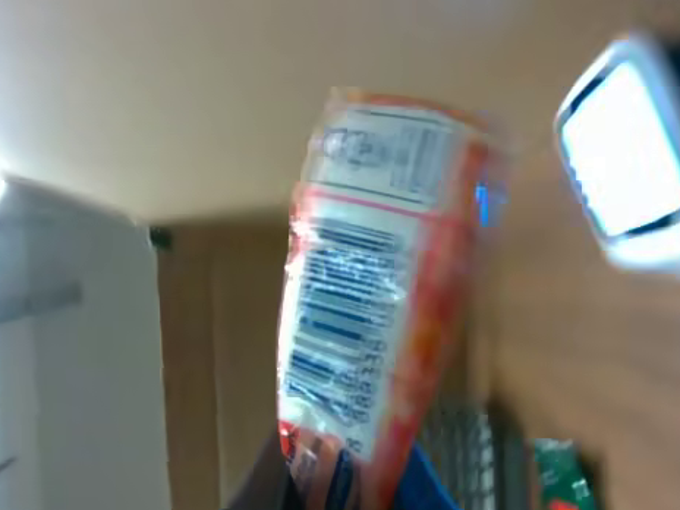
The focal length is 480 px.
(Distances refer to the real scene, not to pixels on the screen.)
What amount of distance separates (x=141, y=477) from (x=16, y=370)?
0.965m

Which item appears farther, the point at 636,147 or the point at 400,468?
the point at 636,147

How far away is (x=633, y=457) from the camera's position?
37.0 cm

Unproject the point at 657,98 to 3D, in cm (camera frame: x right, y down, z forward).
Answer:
(13.8, -6.8, 20.4)

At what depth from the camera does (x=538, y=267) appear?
1.913 ft

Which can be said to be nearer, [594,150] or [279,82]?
[594,150]

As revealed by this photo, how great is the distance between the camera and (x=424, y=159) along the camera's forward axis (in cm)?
6.4

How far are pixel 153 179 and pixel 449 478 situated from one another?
608 millimetres

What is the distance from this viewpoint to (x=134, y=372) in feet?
9.408

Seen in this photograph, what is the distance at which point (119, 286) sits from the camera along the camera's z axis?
2857mm

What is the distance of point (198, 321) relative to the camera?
1132mm

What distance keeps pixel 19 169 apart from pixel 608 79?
0.705m

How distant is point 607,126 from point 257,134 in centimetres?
36.2

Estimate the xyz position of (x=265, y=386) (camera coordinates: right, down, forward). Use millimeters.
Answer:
(-174, 309, 1120)

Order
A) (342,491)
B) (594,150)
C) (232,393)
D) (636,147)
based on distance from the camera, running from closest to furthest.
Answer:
(342,491) < (636,147) < (594,150) < (232,393)

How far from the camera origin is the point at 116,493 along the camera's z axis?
9.409 feet

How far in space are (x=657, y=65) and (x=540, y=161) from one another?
38.7 cm

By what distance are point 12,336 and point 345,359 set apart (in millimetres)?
3291

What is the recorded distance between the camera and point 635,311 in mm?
365

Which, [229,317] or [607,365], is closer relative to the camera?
[607,365]

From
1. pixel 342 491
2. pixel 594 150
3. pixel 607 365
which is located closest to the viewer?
pixel 342 491

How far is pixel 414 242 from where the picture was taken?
63mm

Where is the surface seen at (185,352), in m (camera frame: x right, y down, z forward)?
(-0.367, 0.232, 1.131)
